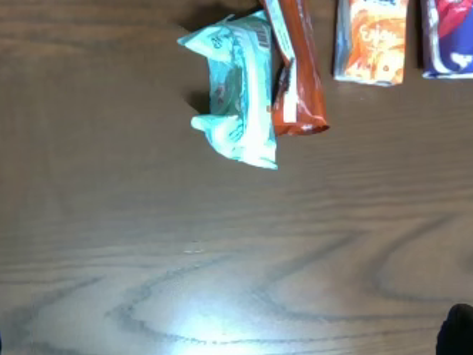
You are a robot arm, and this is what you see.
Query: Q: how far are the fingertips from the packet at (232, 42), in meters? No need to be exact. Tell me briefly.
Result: The Euclidean distance from the gripper fingertips to the packet at (232, 42) is 0.27 meters.
